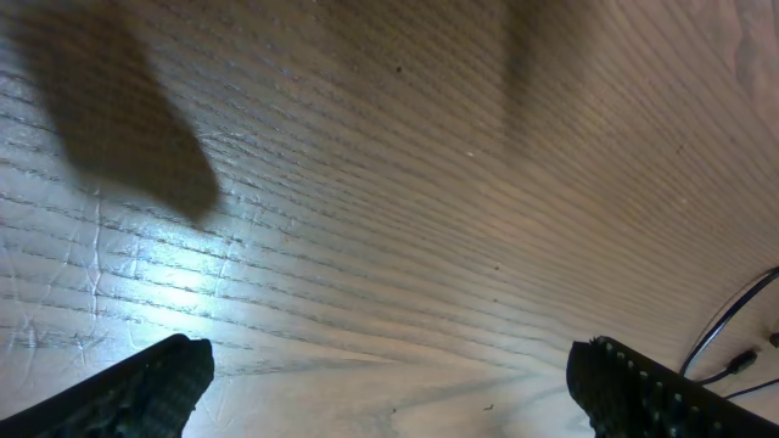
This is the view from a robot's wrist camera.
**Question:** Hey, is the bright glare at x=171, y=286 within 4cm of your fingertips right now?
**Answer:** No

